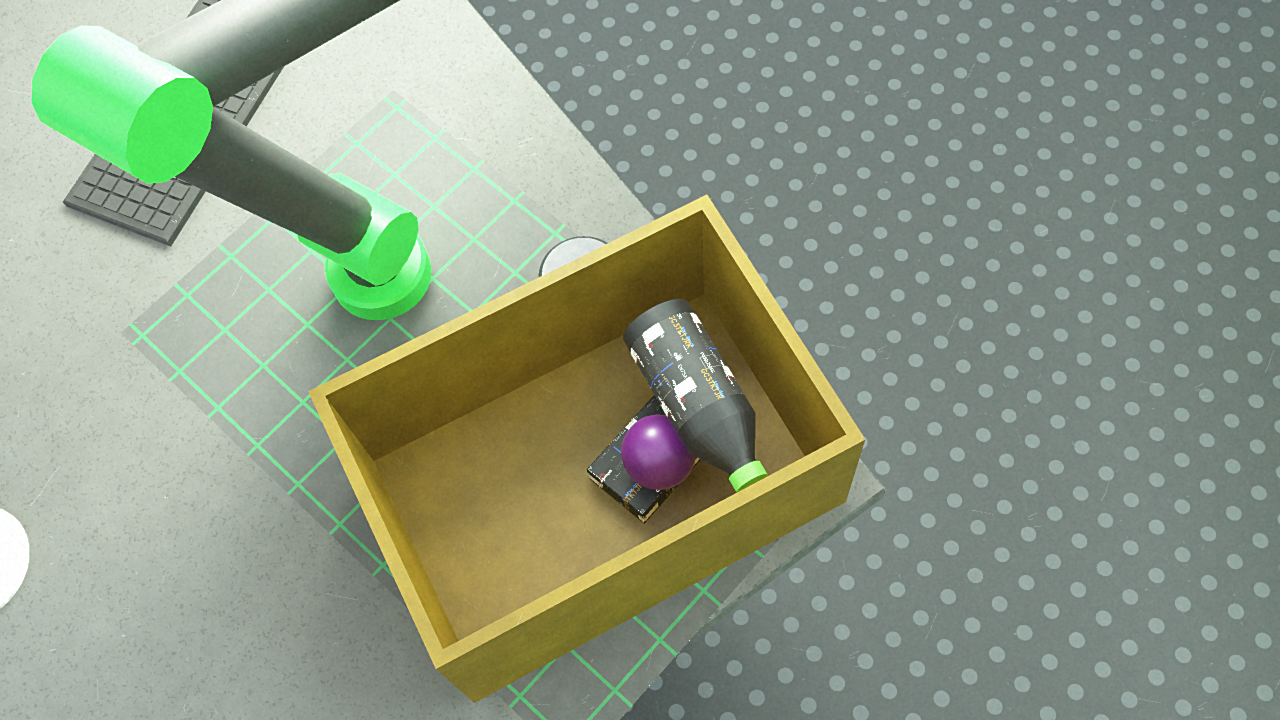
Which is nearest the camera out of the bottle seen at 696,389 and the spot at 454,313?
the bottle seen at 696,389
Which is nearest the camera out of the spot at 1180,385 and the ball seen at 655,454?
the ball seen at 655,454
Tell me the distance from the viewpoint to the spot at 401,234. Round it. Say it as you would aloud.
one hundred twenty-one centimetres
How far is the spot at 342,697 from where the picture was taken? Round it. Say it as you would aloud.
one hundred fifteen centimetres
